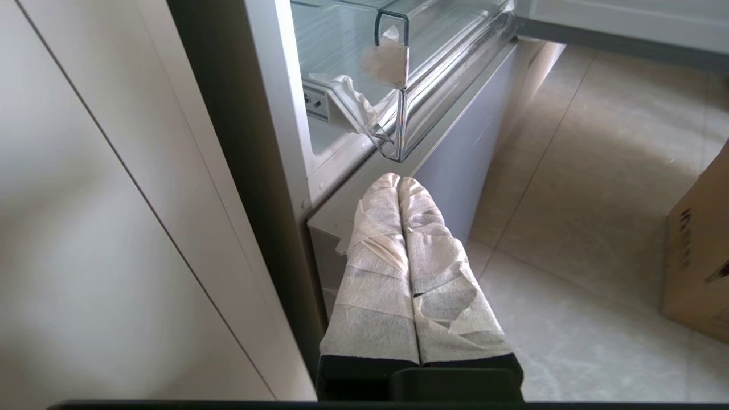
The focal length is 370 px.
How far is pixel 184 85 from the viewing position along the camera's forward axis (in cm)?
23.2

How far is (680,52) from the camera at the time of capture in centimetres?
54.5

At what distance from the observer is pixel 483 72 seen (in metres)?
0.600

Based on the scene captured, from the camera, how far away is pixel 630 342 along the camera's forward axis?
1.053 meters

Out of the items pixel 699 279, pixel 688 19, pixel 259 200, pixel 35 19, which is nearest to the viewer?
pixel 35 19

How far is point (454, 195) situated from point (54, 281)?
61.8 centimetres

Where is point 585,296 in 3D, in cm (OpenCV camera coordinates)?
(69.9, 27.9, 115.3)

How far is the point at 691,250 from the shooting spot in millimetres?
1068

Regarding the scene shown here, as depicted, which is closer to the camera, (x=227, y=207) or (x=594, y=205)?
(x=227, y=207)

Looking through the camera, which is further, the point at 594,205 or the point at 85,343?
the point at 594,205

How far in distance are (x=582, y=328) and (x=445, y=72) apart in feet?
3.113

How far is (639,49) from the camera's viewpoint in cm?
57.1

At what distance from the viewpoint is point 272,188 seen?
345mm

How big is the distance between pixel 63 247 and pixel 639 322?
137.1cm

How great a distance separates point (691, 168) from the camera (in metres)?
1.492

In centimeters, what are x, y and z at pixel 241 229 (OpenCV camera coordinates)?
(-11.2, 2.0, 33.6)

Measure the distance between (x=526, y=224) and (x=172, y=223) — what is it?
4.302 ft

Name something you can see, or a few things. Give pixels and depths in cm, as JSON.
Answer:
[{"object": "cabinet wall", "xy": [114, 228], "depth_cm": 22.9}]
